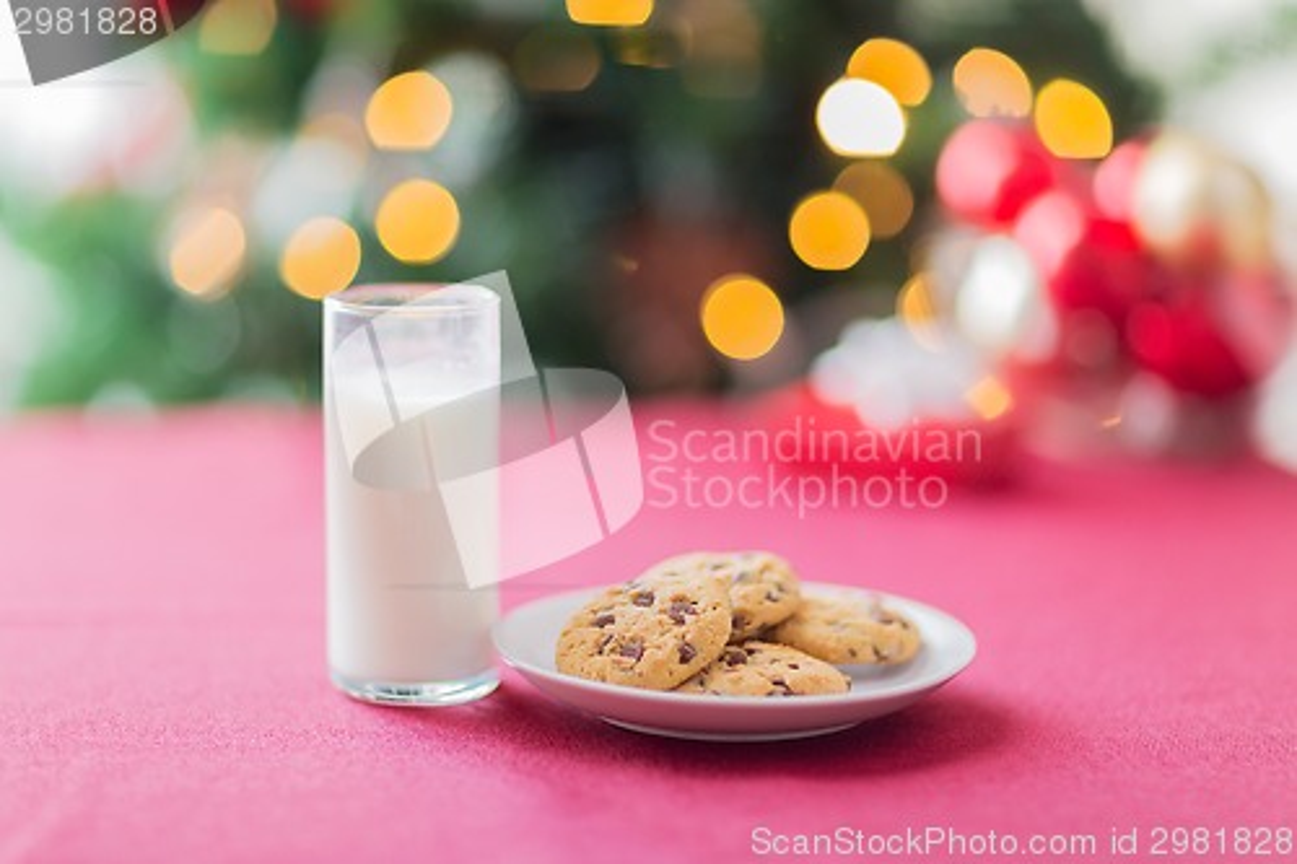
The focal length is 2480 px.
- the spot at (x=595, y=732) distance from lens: 88 centimeters.
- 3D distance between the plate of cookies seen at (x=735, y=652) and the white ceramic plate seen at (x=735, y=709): 4 centimeters.
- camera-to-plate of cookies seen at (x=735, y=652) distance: 87 centimeters.
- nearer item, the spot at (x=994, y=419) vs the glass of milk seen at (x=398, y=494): The glass of milk seen at (x=398, y=494).
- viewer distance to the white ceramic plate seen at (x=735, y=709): 83 centimeters.
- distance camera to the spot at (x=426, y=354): 91 centimeters.
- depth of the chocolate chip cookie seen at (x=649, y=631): 86 centimeters.
